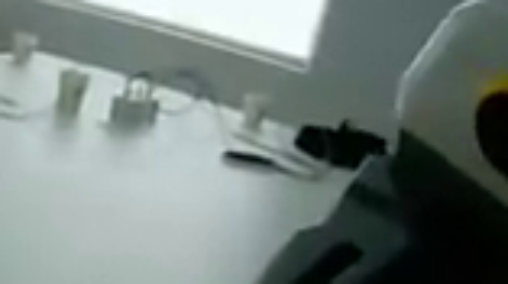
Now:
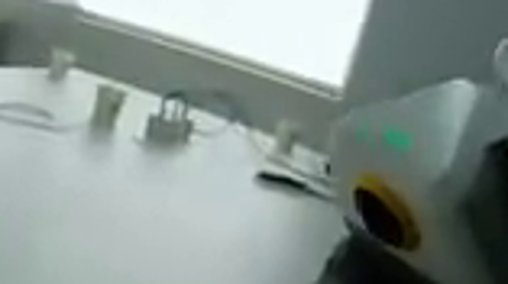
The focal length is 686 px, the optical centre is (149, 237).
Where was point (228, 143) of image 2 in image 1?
[194, 121]
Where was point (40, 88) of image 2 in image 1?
[4, 75]
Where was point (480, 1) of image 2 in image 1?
out of view
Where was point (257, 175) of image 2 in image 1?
[224, 154]
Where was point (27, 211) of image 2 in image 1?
out of view
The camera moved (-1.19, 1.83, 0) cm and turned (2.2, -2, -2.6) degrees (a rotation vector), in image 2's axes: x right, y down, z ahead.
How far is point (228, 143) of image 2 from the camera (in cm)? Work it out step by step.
In image 1: (194, 121)
Lens distortion: small
Corrected for the turn = (194, 121) rotated by (-2.2, 2, 2.6) degrees = (222, 150)
Parallax in y = 150 - 143 = 7 px, too small to triangulate
Depth ~ 171.3 cm
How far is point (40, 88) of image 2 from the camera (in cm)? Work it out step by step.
In image 1: (4, 75)
Lens distortion: too large to triangulate
Depth ~ 171.6 cm
